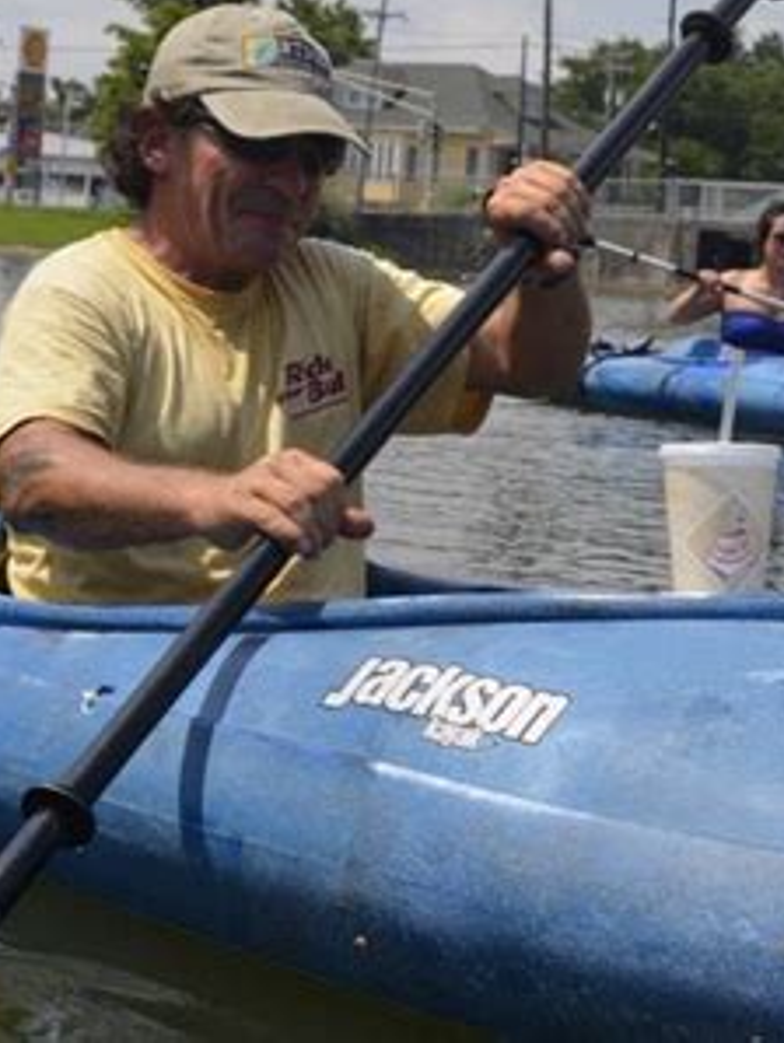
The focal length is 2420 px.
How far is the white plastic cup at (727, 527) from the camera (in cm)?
544.9
